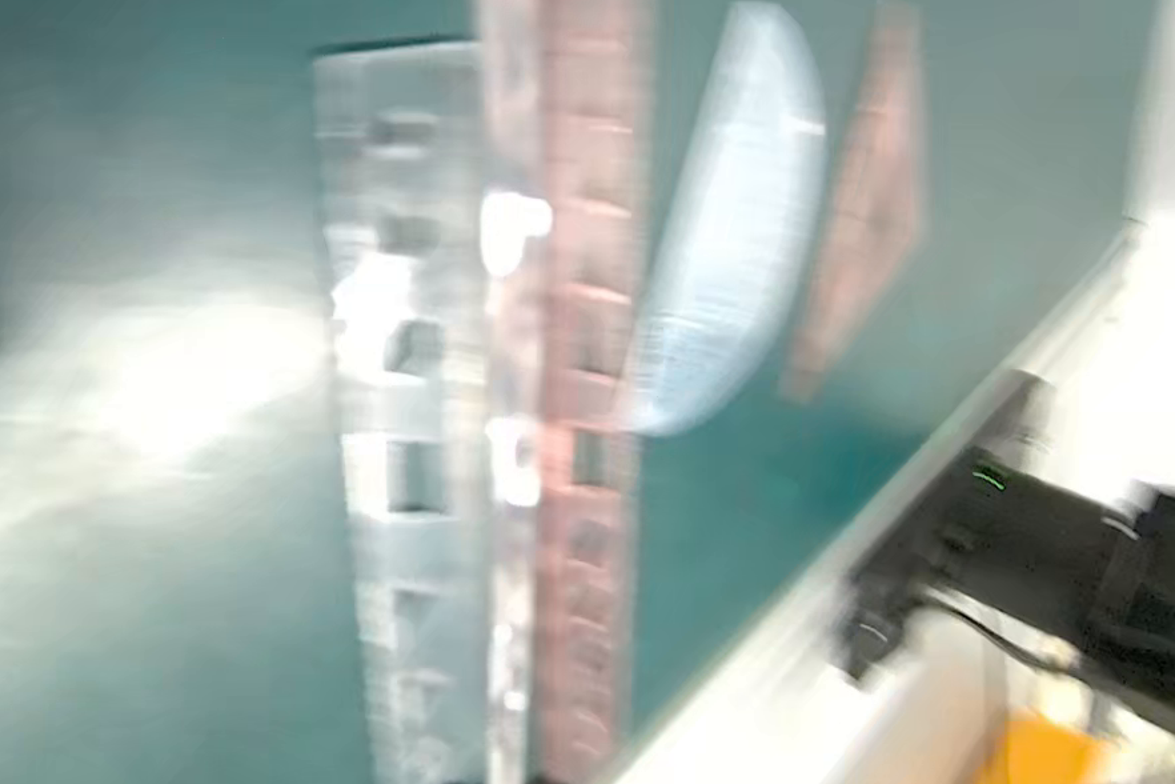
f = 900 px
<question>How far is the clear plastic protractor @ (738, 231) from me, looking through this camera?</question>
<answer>From the viewpoint of this photo, the clear plastic protractor @ (738, 231) is 243 mm away.</answer>
